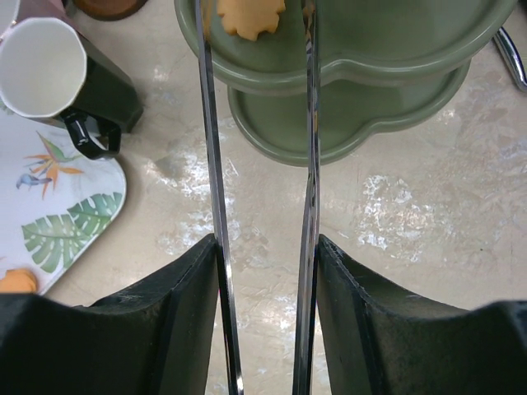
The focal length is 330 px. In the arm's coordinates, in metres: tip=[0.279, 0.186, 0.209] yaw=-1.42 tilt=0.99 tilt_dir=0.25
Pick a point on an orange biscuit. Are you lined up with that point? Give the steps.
Orange biscuit: pixel (248, 18)
Where the gripper would land, going straight down: (296, 239)
Gap right in the picture: about -0.018 m
Gap up in the picture: about 0.140 m
Picture right, in the arm's axes = (cos(yaw), sin(yaw)) = (cos(-1.42), sin(-1.42)) = (0.150, -0.989)
Picture up, in the arm's axes = (-sin(yaw), cos(yaw)) = (0.989, 0.150)
Move = gap right * picture right + gap up * picture up = -0.018 * (0.150, -0.989) + 0.140 * (0.989, 0.150) = (0.136, 0.039) m
Target = tip + move = (0.279, 0.186) + (0.136, 0.039) = (0.415, 0.225) m
Length of the move = sqrt(0.136^2 + 0.039^2) = 0.141 m
Lined up (within 0.02 m)? 0.141 >= 0.02, so no
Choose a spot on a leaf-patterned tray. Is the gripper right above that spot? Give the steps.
Leaf-patterned tray: pixel (61, 199)
Where the gripper would land, going straight down: (296, 239)
Gap right in the picture: about -0.267 m
Gap up in the picture: about 0.045 m
Picture right, in the arm's axes = (cos(yaw), sin(yaw)) = (cos(-1.42), sin(-1.42)) = (0.150, -0.989)
Picture up, in the arm's axes = (-sin(yaw), cos(yaw)) = (0.989, 0.150)
Move = gap right * picture right + gap up * picture up = -0.267 * (0.150, -0.989) + 0.045 * (0.989, 0.150) = (0.004, 0.271) m
Target = tip + move = (0.279, 0.186) + (0.004, 0.271) = (0.283, 0.457) m
Length of the move = sqrt(0.004^2 + 0.271^2) = 0.271 m
Lined up (within 0.02 m)? 0.271 >= 0.02, so no
